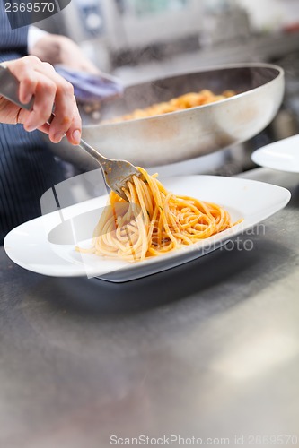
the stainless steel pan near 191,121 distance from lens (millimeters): 1023
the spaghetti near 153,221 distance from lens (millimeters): 927
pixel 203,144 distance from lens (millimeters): 1066
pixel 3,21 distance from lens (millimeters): 1158
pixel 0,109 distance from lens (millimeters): 953
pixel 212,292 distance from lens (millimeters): 814
